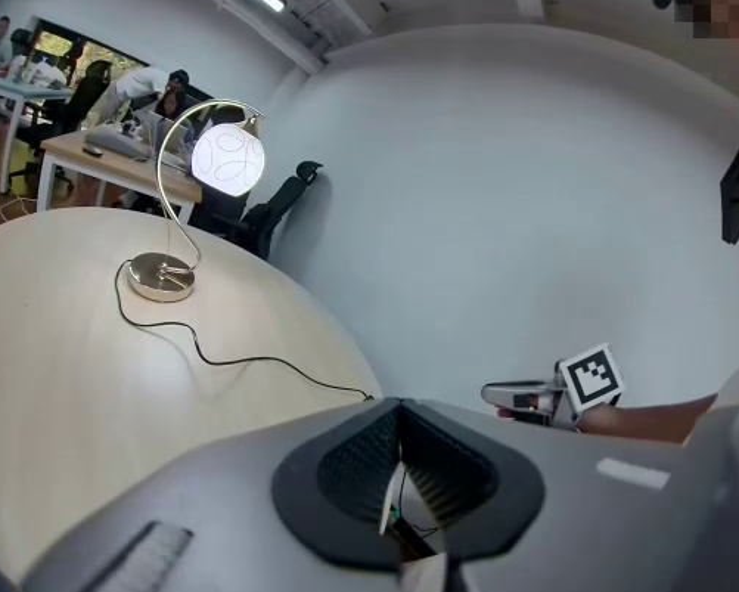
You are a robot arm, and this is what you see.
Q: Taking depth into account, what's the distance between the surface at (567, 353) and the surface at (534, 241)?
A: 41.5 centimeters
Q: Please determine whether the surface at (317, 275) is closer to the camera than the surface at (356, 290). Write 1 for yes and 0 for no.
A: 0
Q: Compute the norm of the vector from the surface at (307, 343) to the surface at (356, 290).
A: 61.7 centimeters
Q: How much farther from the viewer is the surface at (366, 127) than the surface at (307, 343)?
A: 78.3 centimeters
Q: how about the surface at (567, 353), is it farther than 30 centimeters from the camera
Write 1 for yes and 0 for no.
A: 1
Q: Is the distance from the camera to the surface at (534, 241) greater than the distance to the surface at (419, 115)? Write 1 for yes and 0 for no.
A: 0
